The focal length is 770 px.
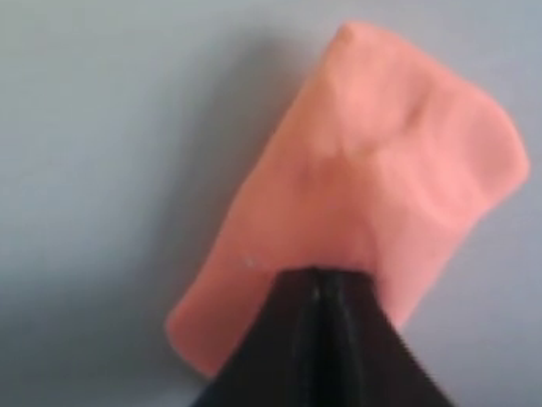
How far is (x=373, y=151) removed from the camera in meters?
0.11

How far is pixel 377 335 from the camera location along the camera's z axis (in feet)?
0.31

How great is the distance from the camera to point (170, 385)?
0.441ft

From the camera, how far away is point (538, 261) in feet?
0.45

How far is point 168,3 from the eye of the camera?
122 mm

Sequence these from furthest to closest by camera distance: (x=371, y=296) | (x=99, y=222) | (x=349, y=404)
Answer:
1. (x=99, y=222)
2. (x=371, y=296)
3. (x=349, y=404)

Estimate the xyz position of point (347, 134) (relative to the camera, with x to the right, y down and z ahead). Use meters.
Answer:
(0.011, -0.010, 0.113)

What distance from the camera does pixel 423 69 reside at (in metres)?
0.12

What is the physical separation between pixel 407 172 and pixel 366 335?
2.7 centimetres

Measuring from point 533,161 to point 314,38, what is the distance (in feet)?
0.15

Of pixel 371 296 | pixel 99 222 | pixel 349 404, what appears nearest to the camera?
pixel 349 404

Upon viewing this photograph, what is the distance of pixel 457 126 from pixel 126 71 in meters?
0.05

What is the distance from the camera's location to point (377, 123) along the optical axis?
11.4 cm

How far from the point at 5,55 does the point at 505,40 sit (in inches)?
3.22

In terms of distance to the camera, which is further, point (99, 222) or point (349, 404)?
point (99, 222)

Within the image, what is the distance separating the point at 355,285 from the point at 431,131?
0.083 ft

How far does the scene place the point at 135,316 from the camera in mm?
132

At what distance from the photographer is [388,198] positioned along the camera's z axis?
0.11m

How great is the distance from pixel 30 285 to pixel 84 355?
0.01m

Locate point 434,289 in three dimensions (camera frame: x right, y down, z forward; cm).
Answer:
(2.9, 1.5, 13.6)

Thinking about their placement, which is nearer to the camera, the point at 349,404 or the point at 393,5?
the point at 349,404

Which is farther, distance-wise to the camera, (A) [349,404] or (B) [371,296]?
(B) [371,296]

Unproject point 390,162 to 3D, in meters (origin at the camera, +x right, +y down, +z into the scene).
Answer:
(0.017, -0.006, 0.111)
